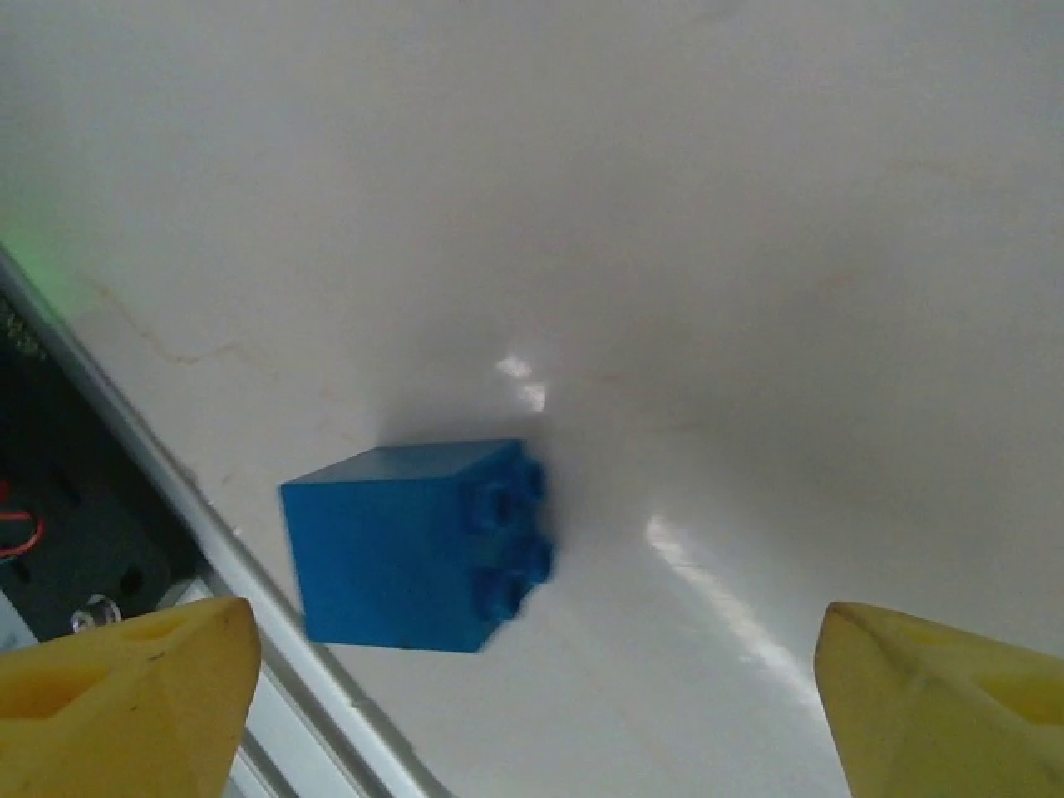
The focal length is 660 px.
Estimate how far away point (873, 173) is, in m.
0.105
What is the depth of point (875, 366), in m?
0.109
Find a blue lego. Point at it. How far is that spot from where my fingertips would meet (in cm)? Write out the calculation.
Where the fingertips would meet: pixel (538, 632), depth ≈ 9.4 cm
Blue lego: pixel (423, 549), depth ≈ 11.2 cm
Forward = object depth − fingertip depth = 11.2 − 9.4 = 1.8 cm
Right of the fingertips ≈ -2.0 cm
Down from the fingertips ≈ -0.8 cm
Total distance = √(forward² + right² + down²) = √(1.8² + (-2.0)² + (-0.8)²) = 2.8 cm
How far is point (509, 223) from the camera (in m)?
0.130
